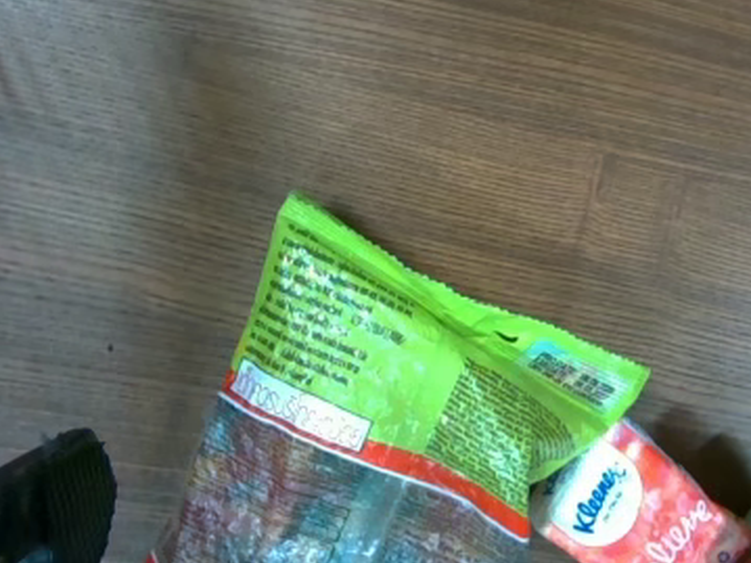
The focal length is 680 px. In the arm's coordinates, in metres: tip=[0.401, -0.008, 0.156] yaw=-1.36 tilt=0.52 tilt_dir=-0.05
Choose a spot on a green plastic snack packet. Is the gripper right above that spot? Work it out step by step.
Green plastic snack packet: pixel (390, 392)
Where the gripper would land: (391, 344)
Offset right in the image ≈ 0.001 m
Offset up in the image ≈ -0.016 m
Image right, in the arm's axes = (cos(yaw), sin(yaw)) = (cos(-1.36), sin(-1.36)) = (0.209, -0.978)
Image up, in the arm's axes = (-sin(yaw), cos(yaw)) = (0.978, 0.209)
Move = offset right * image right + offset up * image up = 0.001 * (0.209, -0.978) + (-0.016) * (0.978, 0.209) = (-0.015, -0.004) m
Goal = tip + move = (0.401, -0.008) + (-0.015, -0.004) = (0.386, -0.012) m
Length of the move = sqrt((-0.015)^2 + (-0.004)^2) = 0.016 m
Lined up (within 0.02 m)? 0.016 < 0.02, so yes
